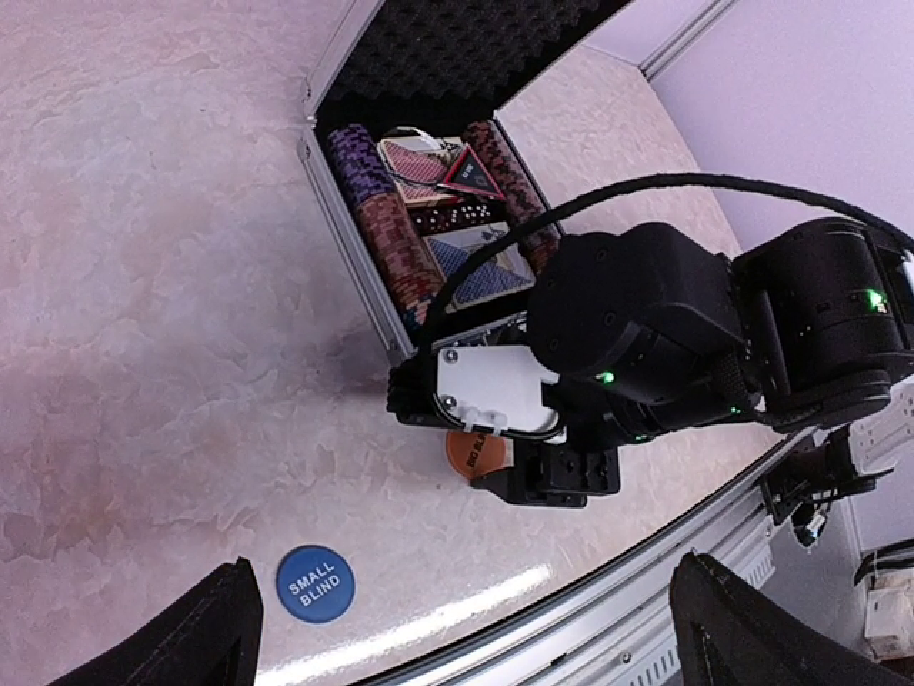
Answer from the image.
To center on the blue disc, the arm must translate left.
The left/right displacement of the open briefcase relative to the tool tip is 7.2 cm to the left.
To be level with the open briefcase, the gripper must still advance 28.5 cm.
